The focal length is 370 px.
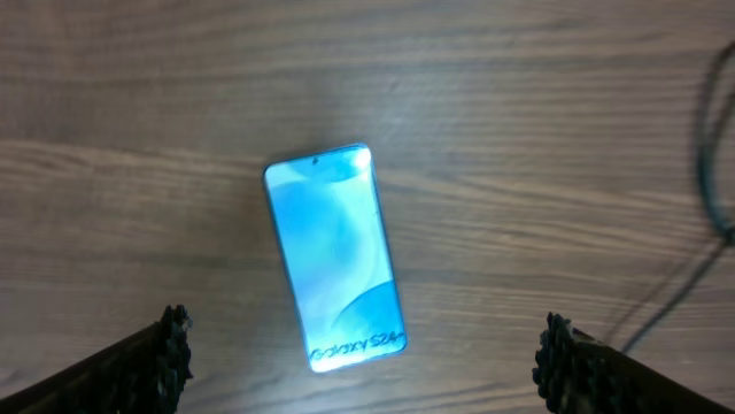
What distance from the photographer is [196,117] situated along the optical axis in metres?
0.255

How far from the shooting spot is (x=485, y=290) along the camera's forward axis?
0.291 metres

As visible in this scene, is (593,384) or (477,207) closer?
(593,384)

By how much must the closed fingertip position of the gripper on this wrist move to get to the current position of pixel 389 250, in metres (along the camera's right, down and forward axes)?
(0.017, -0.003, 0.178)

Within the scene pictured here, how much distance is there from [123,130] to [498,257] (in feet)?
0.934

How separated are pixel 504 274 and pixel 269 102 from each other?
0.712 feet

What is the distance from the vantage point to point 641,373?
67 mm

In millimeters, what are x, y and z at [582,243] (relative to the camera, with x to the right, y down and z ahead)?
(170, 28, 294)

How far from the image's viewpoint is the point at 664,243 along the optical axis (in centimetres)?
30.1

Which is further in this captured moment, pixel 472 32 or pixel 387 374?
pixel 387 374

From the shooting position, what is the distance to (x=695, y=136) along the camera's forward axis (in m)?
0.291

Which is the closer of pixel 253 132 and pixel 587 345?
pixel 587 345

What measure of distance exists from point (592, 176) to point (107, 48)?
35.8cm

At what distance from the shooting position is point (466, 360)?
0.976ft

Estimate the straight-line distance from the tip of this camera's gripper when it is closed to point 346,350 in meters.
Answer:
0.195

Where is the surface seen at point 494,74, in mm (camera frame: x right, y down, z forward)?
(91, -97, 270)

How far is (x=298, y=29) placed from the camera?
254mm

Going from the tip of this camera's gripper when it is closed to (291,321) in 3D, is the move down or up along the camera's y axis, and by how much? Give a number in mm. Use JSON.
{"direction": "down", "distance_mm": 51}

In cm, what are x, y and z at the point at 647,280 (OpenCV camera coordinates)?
(22.9, 5.9, 30.4)

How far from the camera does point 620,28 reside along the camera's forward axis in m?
0.274

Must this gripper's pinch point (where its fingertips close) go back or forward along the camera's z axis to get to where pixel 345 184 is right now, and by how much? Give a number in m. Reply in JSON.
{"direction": "forward", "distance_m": 0.164}

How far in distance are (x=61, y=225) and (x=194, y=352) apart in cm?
12.8

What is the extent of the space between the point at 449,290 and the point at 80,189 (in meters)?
0.273

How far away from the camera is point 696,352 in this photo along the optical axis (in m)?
0.318

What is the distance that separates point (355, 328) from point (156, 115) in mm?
204
